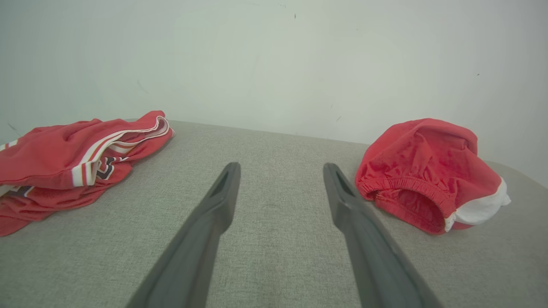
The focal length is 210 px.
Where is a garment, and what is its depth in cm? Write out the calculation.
Position in the image: (425, 176)
Endpoints: (413, 225), (463, 127)
Apparent size = √((463 - 413)² + (225 - 127)²) = 110 px
Actual size ≈ 13.8 cm
Distance = focal length · actual size / apparent size = 210 · 13.8 / 110 = 26.3 cm
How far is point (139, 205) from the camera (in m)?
0.24
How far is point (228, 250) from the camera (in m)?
0.21
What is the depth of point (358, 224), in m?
0.07
